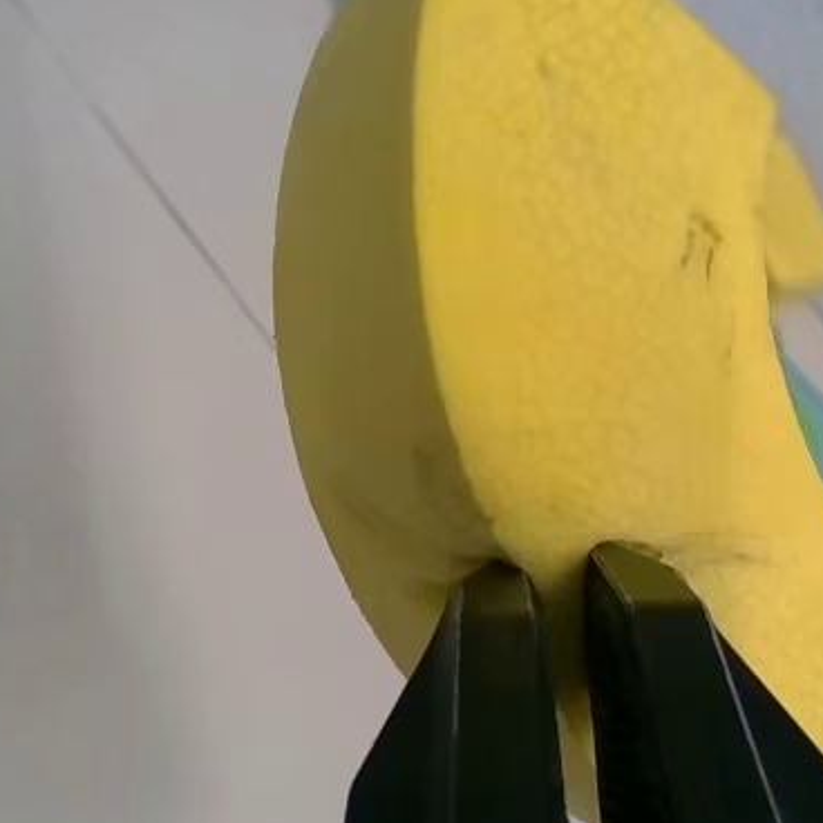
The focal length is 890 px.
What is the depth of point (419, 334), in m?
0.081
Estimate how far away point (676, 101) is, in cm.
10.9
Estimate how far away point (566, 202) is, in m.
0.093
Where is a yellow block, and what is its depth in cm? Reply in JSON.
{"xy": [549, 204], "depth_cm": 9.1}
